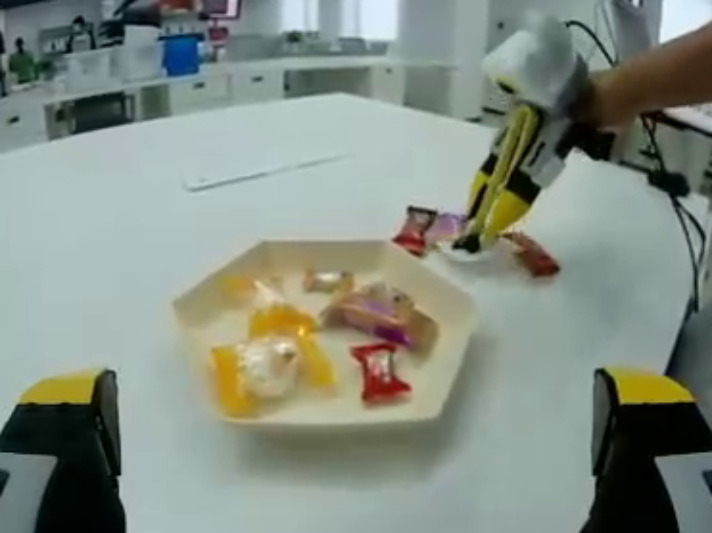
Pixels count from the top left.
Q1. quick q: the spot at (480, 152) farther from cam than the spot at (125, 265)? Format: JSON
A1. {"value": true}

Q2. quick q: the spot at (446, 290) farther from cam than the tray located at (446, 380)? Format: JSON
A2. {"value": true}

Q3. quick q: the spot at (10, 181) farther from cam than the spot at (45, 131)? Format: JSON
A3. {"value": false}

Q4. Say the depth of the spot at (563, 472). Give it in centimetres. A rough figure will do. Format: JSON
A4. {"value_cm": 20}

